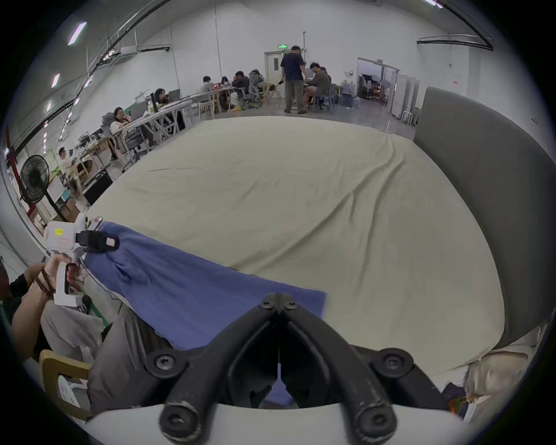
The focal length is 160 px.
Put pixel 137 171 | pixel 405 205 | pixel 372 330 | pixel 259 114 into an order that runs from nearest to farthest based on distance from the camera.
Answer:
1. pixel 372 330
2. pixel 405 205
3. pixel 137 171
4. pixel 259 114

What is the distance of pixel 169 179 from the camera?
58.4 cm

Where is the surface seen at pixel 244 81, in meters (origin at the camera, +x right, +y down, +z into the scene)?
(-0.880, -3.699, 3.219)

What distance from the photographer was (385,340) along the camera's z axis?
0.206 meters

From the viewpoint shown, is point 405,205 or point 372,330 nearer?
point 372,330

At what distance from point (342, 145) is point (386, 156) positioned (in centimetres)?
23.9

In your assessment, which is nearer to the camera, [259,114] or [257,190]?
[257,190]

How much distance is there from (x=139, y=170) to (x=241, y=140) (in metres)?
0.626

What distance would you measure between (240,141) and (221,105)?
15.890 feet

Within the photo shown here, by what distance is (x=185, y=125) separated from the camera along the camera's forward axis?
251.5cm

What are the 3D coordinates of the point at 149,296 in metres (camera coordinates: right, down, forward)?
(-0.276, 0.158, 0.261)

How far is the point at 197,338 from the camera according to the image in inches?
6.65

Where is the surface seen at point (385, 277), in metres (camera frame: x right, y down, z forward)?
(0.228, 0.115, 0.290)

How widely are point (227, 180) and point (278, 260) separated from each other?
1.148ft

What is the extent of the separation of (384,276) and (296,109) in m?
4.313

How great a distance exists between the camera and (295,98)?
3177 mm

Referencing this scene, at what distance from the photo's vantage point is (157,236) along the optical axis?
383 mm

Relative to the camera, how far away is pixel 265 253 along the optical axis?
1.130ft

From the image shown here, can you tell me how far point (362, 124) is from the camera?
3.035 metres

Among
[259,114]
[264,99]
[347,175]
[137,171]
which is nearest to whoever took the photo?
[347,175]

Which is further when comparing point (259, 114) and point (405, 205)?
point (259, 114)

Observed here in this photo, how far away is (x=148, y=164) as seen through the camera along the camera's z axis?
0.733 m

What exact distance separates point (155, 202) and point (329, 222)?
1.903 ft
